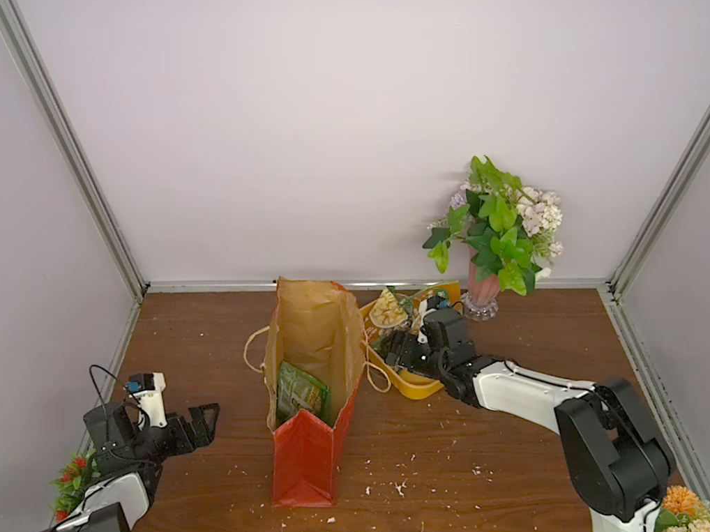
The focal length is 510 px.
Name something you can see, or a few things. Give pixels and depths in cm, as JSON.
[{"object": "green plant in pink vase", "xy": [507, 226], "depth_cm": 90.3}]
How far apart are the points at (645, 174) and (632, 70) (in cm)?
28.8
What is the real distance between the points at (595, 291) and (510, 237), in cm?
51.1
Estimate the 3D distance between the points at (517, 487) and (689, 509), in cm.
25.8
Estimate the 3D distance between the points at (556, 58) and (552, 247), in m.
0.56
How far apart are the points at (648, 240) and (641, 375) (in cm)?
30.1
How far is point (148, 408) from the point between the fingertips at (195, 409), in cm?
11.2
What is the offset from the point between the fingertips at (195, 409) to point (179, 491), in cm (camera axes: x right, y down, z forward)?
-3.4, 15.2, 1.3
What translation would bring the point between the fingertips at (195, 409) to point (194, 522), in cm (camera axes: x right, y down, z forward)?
1.0, 19.1, -3.6
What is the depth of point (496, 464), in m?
0.94
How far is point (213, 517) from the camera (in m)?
0.89
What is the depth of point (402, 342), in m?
0.92
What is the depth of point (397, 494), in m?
0.91
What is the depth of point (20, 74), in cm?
85.0
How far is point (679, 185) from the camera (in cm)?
101.6
